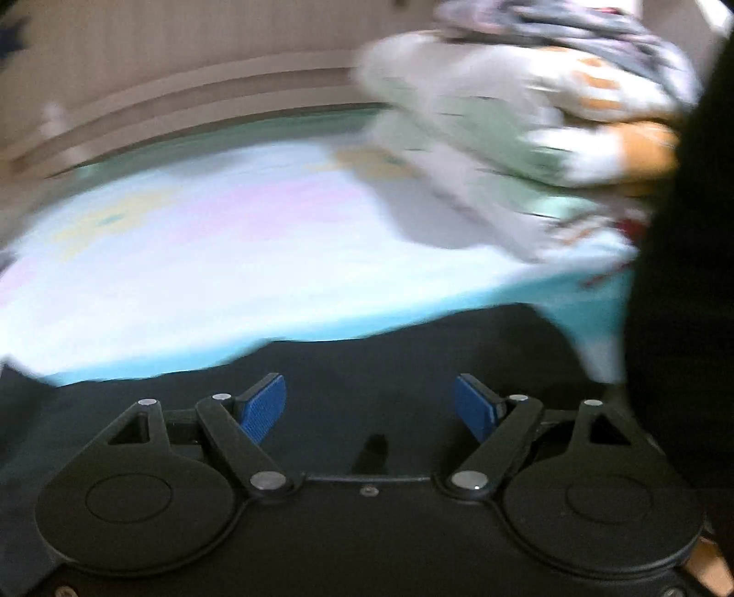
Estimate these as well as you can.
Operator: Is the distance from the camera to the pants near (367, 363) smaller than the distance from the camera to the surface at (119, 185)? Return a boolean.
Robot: true
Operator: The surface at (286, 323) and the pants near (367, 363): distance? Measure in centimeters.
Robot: 9.8
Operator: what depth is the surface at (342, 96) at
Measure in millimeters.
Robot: 1095
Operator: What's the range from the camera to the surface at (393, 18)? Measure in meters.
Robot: 0.974
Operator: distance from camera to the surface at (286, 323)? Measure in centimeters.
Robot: 32.2
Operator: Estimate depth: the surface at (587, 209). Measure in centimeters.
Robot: 38.8
